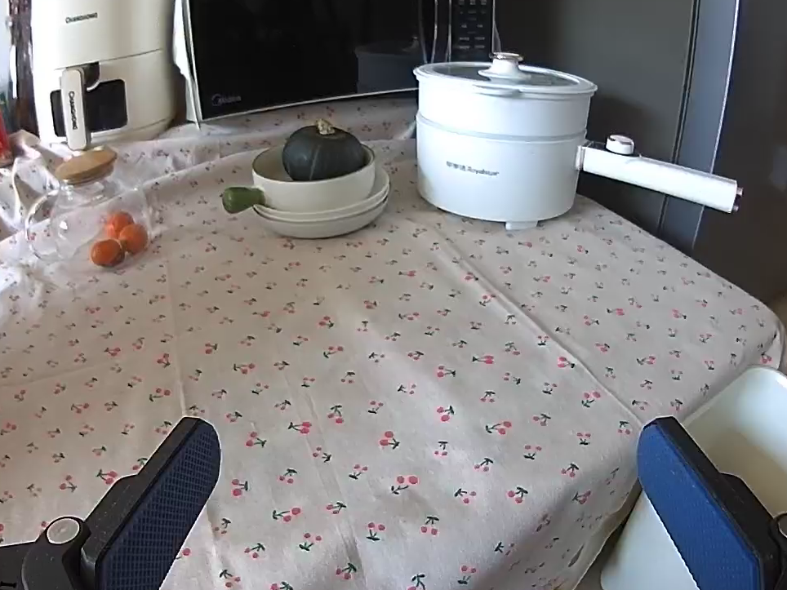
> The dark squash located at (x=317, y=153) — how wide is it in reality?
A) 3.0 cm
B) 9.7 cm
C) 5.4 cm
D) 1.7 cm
B
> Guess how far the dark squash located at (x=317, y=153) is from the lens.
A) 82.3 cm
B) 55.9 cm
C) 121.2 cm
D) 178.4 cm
B
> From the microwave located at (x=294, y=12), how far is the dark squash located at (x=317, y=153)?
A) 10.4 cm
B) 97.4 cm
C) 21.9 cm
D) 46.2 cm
C
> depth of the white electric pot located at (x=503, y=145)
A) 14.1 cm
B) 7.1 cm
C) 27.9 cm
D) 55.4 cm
D
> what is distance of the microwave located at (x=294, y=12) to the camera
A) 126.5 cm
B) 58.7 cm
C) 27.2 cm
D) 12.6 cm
B
